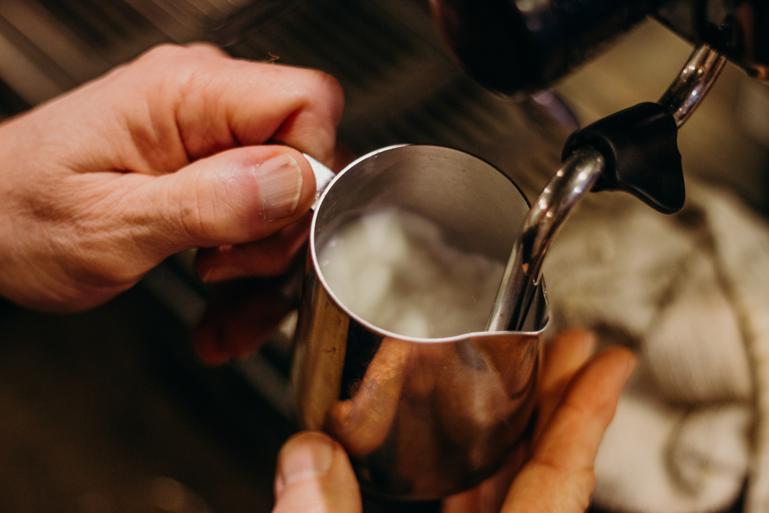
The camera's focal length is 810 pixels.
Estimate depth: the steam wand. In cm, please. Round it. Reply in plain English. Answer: It's about 23 cm away.
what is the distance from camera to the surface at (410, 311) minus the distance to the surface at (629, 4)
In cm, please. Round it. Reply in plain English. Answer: Something like 11 cm.
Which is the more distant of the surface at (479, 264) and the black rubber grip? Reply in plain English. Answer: The surface at (479, 264) is farther.
